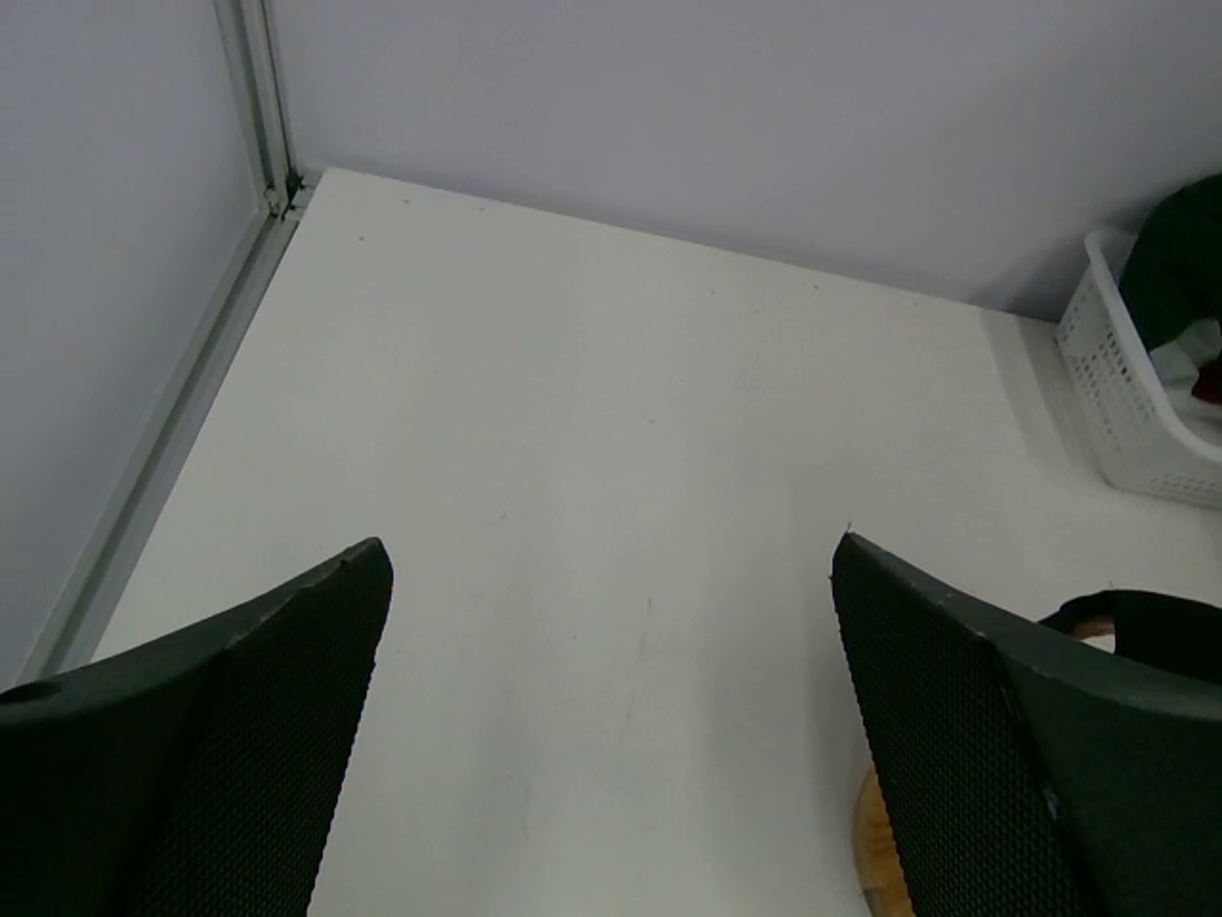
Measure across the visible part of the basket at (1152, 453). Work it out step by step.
Actual span ≈ 21.6 cm
Opposite edges: (1086, 273), (1178, 500)
Apparent span = √((1178 - 1086)² + (500 - 273)²) = 245 px
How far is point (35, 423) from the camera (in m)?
0.418
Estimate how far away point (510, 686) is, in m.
0.437
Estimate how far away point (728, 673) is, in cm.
47.1
